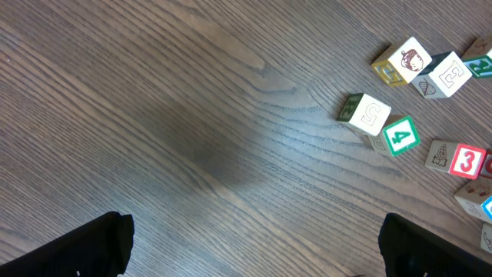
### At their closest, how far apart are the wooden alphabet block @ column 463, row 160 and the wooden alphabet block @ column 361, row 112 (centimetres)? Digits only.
7.4

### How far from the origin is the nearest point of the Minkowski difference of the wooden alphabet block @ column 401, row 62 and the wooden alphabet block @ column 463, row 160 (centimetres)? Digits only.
7.4

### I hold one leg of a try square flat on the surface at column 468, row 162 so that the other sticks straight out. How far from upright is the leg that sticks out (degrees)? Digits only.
1

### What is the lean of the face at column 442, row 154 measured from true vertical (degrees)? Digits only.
1

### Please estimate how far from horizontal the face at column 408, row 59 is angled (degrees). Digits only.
1

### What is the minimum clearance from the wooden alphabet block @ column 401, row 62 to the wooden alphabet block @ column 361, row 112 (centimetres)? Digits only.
2.4

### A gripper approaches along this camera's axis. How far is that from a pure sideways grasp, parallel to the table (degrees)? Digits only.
83

